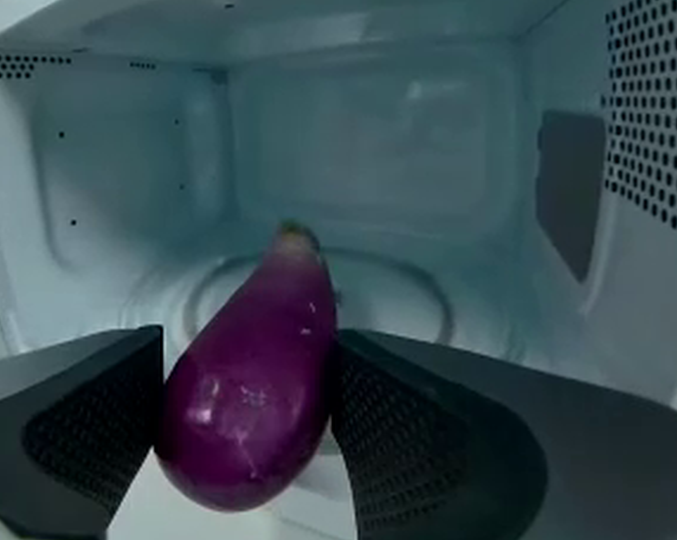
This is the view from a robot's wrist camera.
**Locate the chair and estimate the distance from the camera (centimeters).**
The camera can't see the chair from here.

**is the camera less than 14 cm away from the purple eggplant**
Yes.

